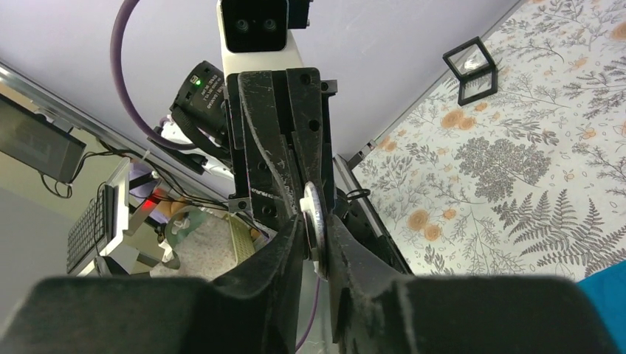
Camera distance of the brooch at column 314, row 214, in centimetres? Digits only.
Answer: 14.1
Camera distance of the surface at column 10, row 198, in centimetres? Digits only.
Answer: 213.0
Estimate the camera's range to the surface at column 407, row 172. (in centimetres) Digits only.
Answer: 62.6
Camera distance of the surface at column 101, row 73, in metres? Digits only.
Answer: 0.662
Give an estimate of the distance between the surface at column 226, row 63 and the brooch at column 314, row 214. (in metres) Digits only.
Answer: 0.138
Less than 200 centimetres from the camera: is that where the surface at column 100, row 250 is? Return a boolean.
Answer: True
